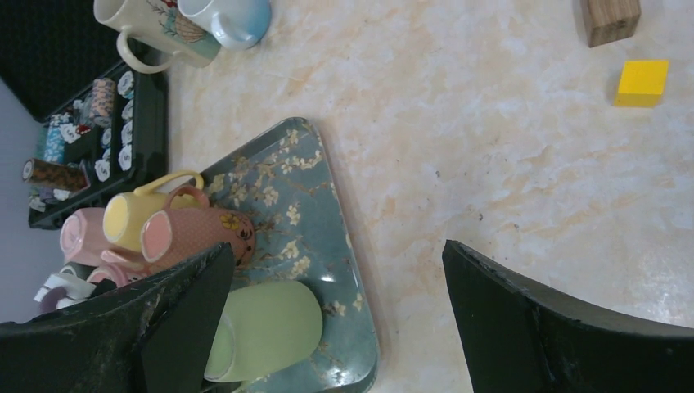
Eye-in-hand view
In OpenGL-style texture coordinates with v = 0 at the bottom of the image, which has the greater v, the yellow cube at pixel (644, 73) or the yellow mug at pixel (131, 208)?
the yellow cube
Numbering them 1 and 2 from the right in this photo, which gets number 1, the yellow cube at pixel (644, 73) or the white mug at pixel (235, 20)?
the yellow cube
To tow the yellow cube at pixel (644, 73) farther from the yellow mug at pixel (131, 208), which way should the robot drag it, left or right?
right
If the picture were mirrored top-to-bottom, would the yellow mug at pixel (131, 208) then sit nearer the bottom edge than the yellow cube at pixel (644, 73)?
no
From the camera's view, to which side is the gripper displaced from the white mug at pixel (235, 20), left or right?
right
